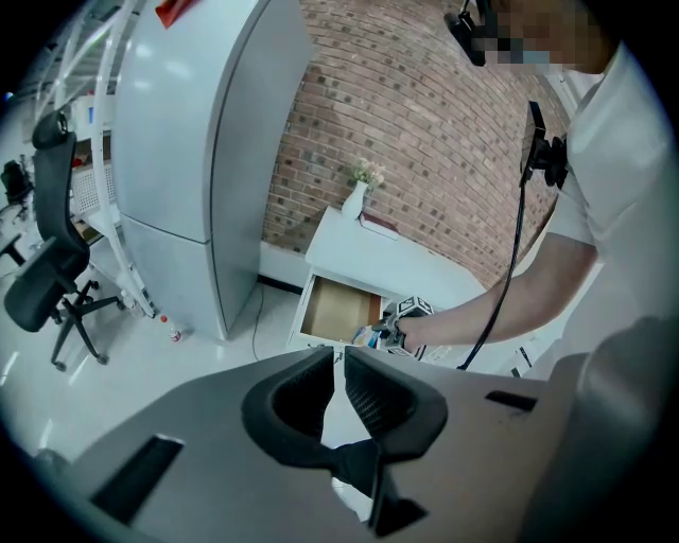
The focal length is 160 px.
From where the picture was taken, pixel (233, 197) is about 23.5 in away.
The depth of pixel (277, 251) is 51.8 in.
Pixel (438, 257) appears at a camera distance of 51.7 in.
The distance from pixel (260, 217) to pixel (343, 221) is 23.6 in.
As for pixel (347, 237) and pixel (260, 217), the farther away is pixel (260, 217).
